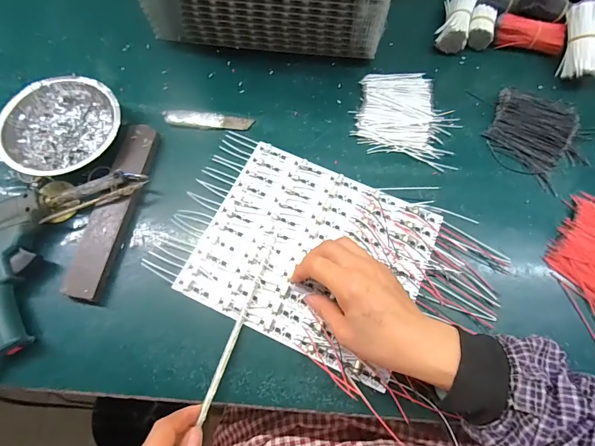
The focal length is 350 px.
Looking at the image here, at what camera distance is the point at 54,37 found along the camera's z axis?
469mm

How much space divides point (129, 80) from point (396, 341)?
0.44 metres

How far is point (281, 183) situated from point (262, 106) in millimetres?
114

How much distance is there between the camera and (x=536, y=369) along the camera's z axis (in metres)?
0.26

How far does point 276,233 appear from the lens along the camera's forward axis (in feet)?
1.23

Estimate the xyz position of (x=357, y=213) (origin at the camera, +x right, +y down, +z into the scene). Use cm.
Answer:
(6.7, -1.0, 38.7)

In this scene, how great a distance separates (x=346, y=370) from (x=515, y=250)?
0.23 meters

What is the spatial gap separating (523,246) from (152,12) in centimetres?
51.7

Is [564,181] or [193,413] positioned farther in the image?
[564,181]

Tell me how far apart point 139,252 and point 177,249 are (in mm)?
39

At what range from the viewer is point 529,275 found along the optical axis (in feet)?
1.20

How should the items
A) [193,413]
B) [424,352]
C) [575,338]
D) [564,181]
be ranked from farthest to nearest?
[564,181], [575,338], [193,413], [424,352]

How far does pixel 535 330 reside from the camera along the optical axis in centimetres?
34.7

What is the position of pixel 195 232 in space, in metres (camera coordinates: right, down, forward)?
(-0.110, 0.010, 0.375)

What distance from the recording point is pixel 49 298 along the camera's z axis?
349mm

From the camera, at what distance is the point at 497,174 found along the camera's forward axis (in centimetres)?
41.5

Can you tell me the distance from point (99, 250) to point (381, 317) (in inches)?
11.04

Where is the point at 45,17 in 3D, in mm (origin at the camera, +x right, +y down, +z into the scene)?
(-345, -282, 475)

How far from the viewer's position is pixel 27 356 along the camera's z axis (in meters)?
0.33

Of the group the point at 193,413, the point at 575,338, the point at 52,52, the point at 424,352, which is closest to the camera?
the point at 424,352

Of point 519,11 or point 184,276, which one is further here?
point 519,11

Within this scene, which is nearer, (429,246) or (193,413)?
(193,413)

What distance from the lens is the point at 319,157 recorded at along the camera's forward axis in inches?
16.40
